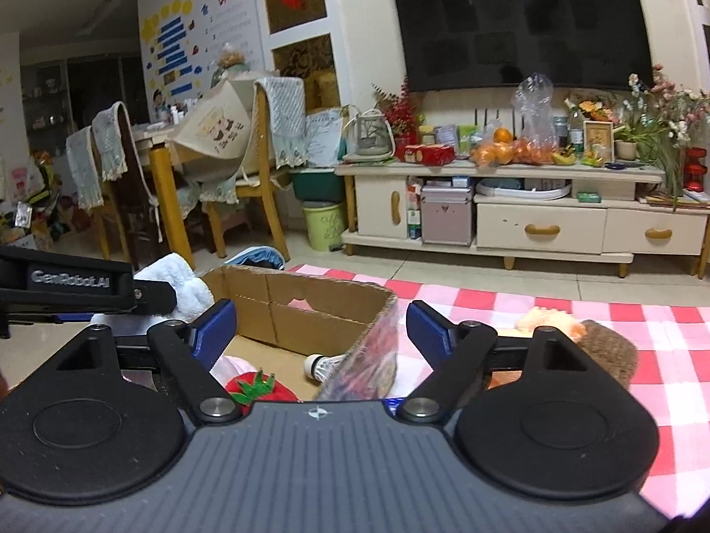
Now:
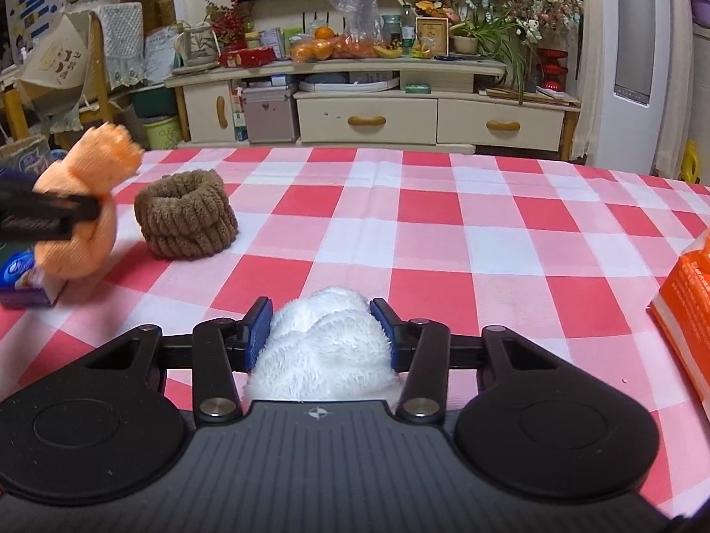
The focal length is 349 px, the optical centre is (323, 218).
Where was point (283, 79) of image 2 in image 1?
[464, 181]
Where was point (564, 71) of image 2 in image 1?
[704, 170]
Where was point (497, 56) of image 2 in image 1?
[653, 161]
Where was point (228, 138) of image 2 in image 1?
[400, 235]
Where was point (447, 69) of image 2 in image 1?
[616, 178]
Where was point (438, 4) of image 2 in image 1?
[599, 105]
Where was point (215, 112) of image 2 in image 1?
[389, 207]
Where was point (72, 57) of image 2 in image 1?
[234, 127]
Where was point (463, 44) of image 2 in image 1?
[626, 149]
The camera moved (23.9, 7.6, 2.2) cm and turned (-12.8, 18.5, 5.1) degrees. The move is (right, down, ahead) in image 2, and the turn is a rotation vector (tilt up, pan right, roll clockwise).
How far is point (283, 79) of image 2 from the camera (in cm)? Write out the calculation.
Match in image 1: (464, 181)
Lens distortion: too large to triangulate
Depth by eye ≈ 120.3 cm
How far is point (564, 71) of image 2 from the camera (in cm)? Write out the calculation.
Match in image 1: (704, 170)
Lens distortion: too large to triangulate
Depth by eye ≈ 107.9 cm
